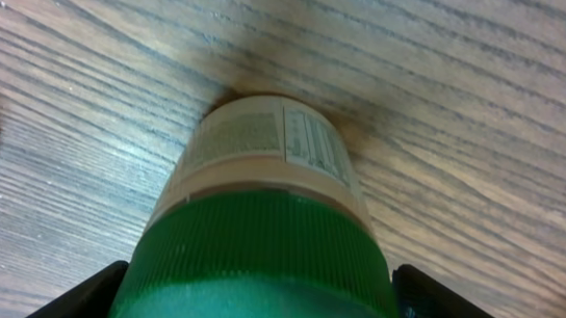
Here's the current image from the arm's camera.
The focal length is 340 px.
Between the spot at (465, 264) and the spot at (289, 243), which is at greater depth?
spot at (465, 264)

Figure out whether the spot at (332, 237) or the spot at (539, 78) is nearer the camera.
spot at (332, 237)

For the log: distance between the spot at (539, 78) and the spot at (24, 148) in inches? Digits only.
8.1

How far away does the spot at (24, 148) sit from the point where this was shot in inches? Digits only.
5.5

